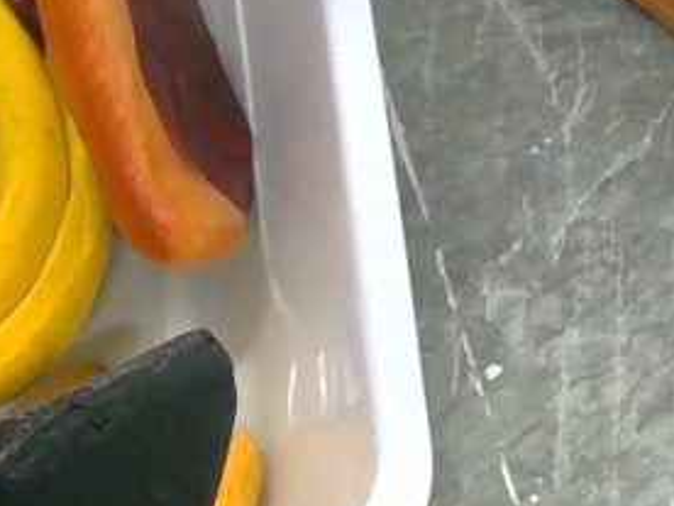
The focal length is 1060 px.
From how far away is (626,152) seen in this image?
550mm

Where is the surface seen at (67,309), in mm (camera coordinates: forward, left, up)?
(399, 90, -19)

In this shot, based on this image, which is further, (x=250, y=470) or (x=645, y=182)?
(x=645, y=182)

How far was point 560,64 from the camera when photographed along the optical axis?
56.2cm

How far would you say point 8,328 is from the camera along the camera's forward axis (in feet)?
1.28

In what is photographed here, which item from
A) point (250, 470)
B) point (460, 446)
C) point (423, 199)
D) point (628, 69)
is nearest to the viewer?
point (250, 470)

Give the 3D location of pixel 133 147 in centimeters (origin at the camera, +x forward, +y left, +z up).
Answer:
(38.9, 6.7, 3.7)

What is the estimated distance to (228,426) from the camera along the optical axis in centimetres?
15.5

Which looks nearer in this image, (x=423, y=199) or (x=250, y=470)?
(x=250, y=470)

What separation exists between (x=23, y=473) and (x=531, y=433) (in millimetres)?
401

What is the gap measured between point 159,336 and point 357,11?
16.7 centimetres

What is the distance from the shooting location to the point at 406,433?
0.31 m

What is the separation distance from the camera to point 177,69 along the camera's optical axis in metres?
0.43

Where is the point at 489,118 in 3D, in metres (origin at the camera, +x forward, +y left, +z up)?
(0.538, -0.079, 0.069)

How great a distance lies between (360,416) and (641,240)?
0.26 meters

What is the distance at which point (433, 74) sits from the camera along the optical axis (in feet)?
1.77

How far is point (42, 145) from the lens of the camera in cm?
39.7

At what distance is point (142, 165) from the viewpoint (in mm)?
387

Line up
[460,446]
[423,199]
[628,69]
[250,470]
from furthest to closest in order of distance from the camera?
1. [628,69]
2. [423,199]
3. [460,446]
4. [250,470]

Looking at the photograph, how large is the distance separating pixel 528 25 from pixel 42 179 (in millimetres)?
283

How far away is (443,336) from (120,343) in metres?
0.14

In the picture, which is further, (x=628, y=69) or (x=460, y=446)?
(x=628, y=69)

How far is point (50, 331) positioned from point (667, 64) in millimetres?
365
